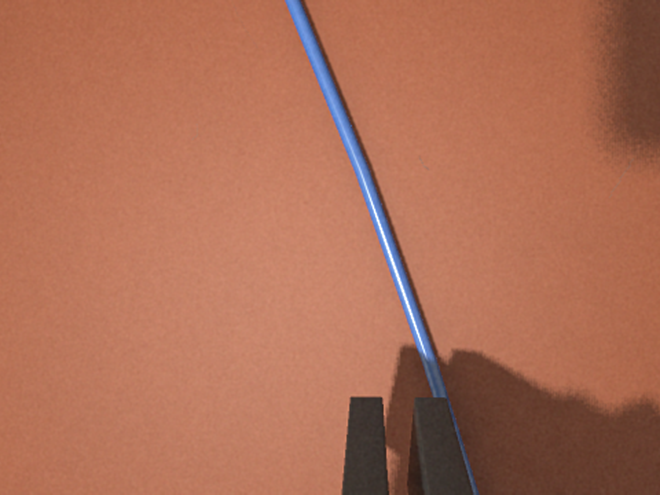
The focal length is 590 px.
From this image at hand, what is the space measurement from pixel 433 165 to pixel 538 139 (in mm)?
24

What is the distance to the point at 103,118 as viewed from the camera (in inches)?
5.90

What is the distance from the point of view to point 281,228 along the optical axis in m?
0.143

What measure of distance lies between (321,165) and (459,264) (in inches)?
1.56

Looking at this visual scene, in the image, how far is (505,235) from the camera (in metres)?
0.132

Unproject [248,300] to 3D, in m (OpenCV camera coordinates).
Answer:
(-0.020, 0.013, 0.145)

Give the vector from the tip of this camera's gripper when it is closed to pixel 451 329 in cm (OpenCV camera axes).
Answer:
(1.5, -2.1, 1.6)

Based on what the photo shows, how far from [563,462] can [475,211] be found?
6.1 centimetres

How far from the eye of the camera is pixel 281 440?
0.480 ft

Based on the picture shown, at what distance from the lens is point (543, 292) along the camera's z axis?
0.131 meters

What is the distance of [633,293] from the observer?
5.01 inches

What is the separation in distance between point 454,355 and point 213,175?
72 mm

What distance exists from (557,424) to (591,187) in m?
0.054

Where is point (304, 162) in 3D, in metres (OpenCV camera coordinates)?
(-0.006, -0.020, 0.140)

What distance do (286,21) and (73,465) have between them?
0.125m

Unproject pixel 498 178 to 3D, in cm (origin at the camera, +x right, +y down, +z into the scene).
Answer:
(3.8, -1.6, 13.1)

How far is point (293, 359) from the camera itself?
0.144m

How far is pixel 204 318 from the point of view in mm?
148

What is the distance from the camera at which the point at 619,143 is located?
126mm
